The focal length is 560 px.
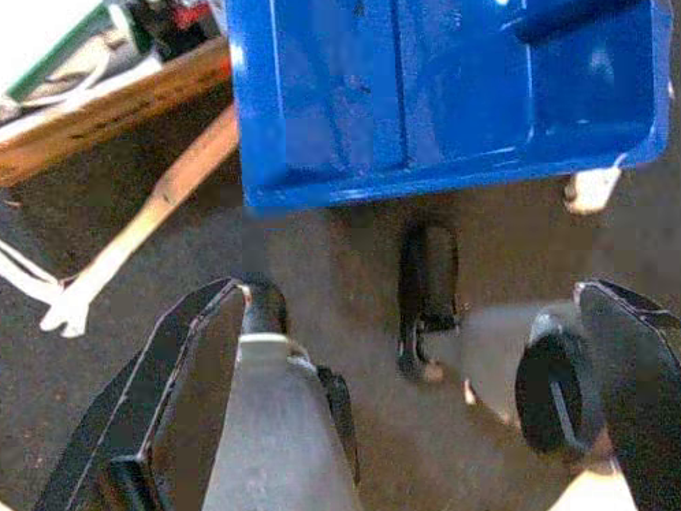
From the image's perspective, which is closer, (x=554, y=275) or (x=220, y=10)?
(x=220, y=10)

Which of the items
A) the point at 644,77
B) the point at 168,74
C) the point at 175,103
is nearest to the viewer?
the point at 644,77

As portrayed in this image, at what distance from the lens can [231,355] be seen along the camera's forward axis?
0.346ft

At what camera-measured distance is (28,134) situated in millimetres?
469

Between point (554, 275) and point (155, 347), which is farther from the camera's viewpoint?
point (554, 275)

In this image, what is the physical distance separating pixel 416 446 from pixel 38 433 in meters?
0.434

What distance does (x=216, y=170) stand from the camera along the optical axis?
0.640 m

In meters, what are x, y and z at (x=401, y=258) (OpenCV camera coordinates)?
(0.076, 0.004, 0.685)

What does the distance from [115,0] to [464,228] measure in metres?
0.453

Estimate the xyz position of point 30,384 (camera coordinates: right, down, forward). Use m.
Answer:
(-0.335, 0.140, 0.631)

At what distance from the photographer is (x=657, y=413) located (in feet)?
0.265

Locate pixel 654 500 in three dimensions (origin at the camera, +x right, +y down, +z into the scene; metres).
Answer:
(0.047, 0.037, 0.082)

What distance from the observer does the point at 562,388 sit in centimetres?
28.9

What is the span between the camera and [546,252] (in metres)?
0.713

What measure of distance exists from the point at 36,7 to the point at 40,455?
46.5cm

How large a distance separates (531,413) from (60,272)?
1.703ft

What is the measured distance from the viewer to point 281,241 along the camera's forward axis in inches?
25.95

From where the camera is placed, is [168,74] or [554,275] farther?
[554,275]

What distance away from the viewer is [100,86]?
51.3 centimetres

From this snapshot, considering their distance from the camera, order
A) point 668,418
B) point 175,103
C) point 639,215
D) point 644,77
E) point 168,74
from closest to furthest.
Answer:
point 668,418
point 644,77
point 168,74
point 175,103
point 639,215

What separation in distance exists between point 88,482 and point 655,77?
411 mm

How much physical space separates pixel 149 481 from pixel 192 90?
0.567 metres

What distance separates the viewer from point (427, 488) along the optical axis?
0.717 m
